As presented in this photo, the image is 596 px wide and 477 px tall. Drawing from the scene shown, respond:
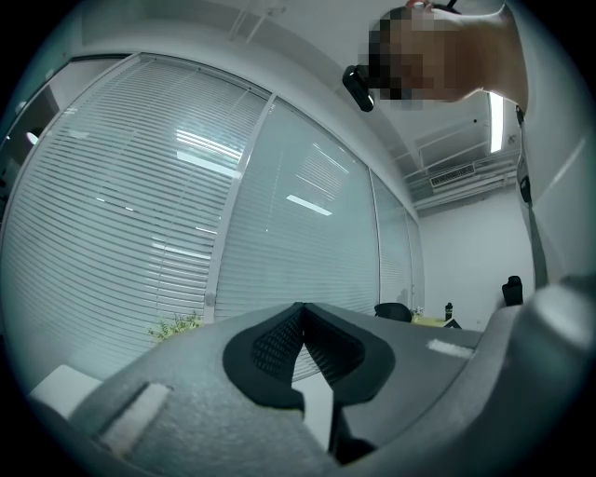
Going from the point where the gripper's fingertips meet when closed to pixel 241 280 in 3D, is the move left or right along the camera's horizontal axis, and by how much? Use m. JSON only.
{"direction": "left", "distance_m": 0.205}

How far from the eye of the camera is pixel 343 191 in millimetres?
887

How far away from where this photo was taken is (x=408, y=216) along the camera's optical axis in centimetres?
185.2

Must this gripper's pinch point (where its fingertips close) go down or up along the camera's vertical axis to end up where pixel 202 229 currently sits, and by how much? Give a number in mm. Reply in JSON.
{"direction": "up", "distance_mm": 78}

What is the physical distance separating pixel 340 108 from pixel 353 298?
189.9 centimetres

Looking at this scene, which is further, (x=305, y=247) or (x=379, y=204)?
(x=379, y=204)

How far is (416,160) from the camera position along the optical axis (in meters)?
1.858

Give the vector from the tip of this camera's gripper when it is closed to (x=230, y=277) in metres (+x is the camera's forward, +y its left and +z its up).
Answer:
(0.325, 0.237, -0.081)

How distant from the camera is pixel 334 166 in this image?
2.951 feet

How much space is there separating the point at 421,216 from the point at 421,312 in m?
2.101

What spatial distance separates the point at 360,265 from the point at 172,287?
0.929 meters

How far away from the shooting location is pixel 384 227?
1.143 meters

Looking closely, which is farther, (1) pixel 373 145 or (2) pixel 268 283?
(1) pixel 373 145

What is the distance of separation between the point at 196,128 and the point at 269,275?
701mm

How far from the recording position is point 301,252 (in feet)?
2.010

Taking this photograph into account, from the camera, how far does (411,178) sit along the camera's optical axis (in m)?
2.228

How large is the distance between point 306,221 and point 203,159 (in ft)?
1.686

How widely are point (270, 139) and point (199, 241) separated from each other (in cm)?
60.1

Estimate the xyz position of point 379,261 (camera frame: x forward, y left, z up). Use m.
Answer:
(0.984, -0.619, -0.186)

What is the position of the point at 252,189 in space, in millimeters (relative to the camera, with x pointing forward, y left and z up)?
(538, 186, 193)

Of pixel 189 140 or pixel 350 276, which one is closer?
pixel 189 140

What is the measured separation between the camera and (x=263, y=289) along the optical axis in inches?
19.28

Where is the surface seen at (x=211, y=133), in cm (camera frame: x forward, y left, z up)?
(47.1, 37.7, 45.0)

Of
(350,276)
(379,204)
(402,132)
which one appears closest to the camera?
(350,276)

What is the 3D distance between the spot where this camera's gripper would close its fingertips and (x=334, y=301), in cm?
63.9

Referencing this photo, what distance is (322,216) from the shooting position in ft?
2.392

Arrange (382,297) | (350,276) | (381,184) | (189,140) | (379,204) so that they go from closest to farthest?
(189,140) → (350,276) → (382,297) → (379,204) → (381,184)
